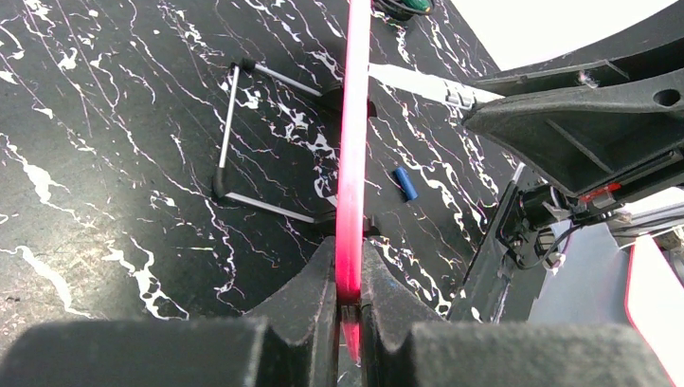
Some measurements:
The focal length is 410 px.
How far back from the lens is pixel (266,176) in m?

0.39

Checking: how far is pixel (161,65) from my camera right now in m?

0.37

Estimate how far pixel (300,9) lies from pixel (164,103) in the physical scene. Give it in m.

0.23

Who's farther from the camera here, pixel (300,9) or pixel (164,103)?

pixel (300,9)

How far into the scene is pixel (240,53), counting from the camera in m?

0.42

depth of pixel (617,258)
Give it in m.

0.81

